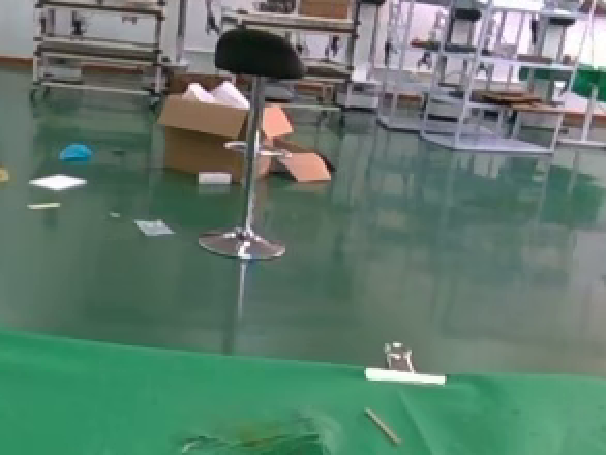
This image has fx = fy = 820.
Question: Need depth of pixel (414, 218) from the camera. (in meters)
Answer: 3.950 meters.

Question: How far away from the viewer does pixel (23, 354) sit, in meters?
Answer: 0.727 meters.

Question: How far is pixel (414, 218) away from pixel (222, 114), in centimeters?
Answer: 104.1 centimeters.

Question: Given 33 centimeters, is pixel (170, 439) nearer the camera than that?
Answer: No.

